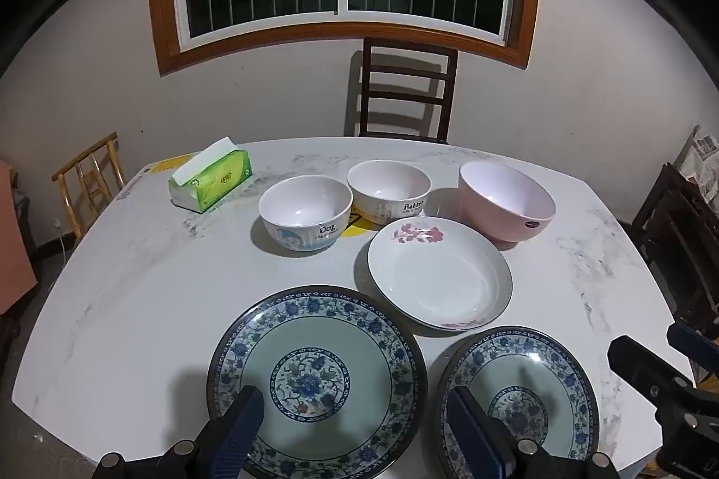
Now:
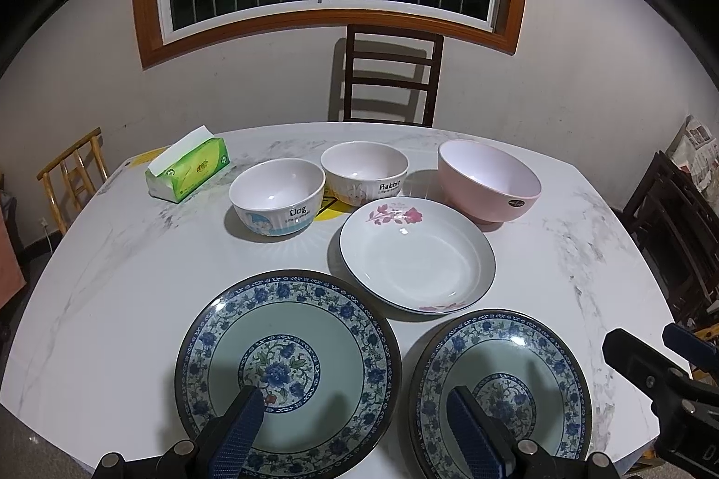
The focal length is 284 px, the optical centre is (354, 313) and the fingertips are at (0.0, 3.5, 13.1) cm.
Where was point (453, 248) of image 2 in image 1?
[473, 267]
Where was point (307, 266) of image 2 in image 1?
[336, 281]
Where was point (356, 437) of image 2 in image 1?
[384, 444]
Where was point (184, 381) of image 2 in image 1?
[216, 391]
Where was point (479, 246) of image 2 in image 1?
[497, 265]
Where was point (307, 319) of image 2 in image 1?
[337, 333]
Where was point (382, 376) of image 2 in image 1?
[409, 388]
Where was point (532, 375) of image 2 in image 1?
[544, 388]
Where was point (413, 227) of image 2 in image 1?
[436, 246]
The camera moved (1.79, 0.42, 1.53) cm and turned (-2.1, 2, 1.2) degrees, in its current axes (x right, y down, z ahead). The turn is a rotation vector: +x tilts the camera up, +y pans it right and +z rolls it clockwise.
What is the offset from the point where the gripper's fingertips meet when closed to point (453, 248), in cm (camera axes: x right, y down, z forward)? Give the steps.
Match in image 1: (473, 267)
Lens distortion: small
Corrected for the turn = (473, 267) rotated by (2.1, -2, -1.2) degrees = (461, 255)
Parallax in x = 461 - 453 = 8 px, too small to triangulate
Estimated depth ≈ 32.1 cm
Right of the camera ≈ 11.9 cm
Down from the camera ≈ -7.8 cm
Offset = (right, down, depth) - fingertips = (11.9, -7.8, 32.1) - (0.0, 3.5, 13.1) = (11.9, -11.3, 19.0) cm
Between the fingers? no
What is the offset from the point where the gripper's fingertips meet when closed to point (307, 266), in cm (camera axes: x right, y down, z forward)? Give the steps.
Match in image 1: (336, 281)
Lens distortion: small
Corrected for the turn = (336, 281) rotated by (2.1, -2, -1.2) degrees = (325, 271)
Parallax in x = 325 - 307 = 18 px
Pixels from centre = 325 - 354 = -29 px
Depth = (focal length · move right - pixels from centre · move ahead) / parallax = (284 · 1.79 - (-29) · 1.53) / 18 = (508.36 - (-44.37)) / 18 = 552.73 / 18 = 30.7 cm
Right of the camera ≈ -5.2 cm
Down from the camera ≈ -5.3 cm
Offset = (right, down, depth) - fingertips = (-5.2, -5.3, 30.7) - (0.0, 3.5, 13.1) = (-5.2, -8.8, 17.6) cm
Between the fingers? no
